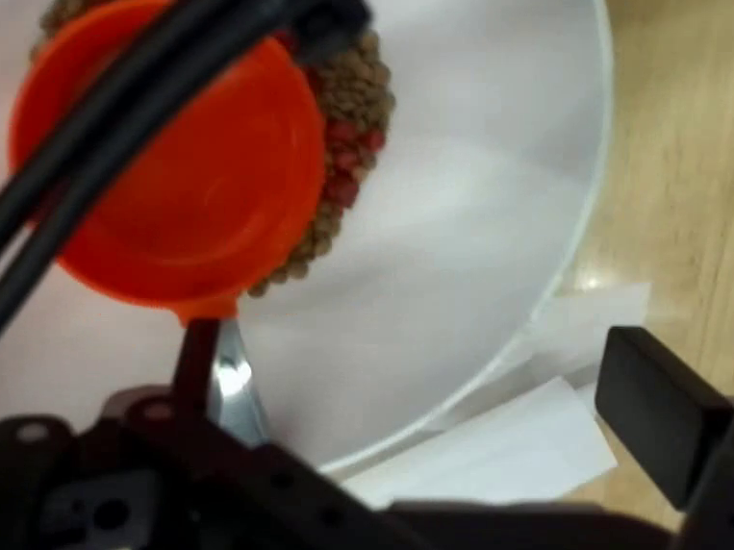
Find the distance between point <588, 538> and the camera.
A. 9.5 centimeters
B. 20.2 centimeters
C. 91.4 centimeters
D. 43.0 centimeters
A.
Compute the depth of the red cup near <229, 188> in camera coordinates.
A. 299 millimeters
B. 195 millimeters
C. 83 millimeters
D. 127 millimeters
B.
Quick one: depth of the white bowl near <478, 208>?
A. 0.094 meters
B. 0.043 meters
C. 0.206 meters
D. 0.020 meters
C.
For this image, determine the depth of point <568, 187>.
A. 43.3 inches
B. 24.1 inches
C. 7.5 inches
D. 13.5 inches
C.
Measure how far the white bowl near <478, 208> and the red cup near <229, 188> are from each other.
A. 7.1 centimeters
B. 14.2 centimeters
A.
